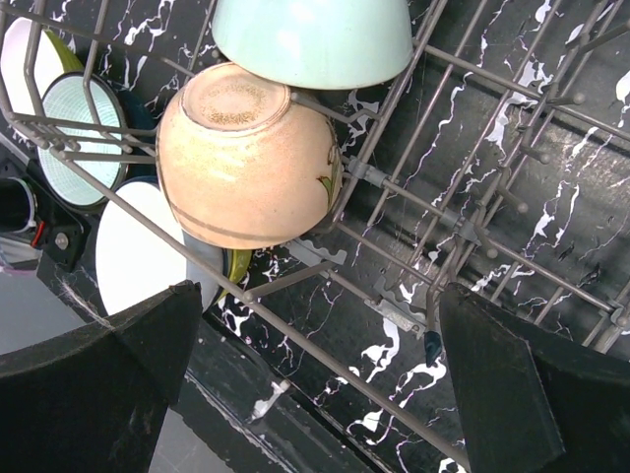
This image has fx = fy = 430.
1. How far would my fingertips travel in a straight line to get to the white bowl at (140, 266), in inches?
Something like 8.6 inches.
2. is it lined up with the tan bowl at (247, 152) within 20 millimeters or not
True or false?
False.
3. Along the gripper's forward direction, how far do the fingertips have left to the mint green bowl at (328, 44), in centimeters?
About 12.9 centimeters.
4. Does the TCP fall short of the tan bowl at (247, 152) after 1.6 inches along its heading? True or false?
True.
